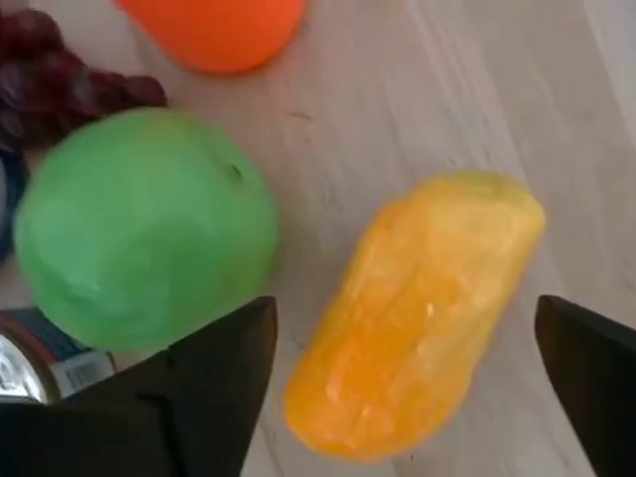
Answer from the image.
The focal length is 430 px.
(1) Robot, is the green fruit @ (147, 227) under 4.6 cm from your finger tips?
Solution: No.
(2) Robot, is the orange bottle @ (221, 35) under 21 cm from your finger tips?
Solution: Yes.
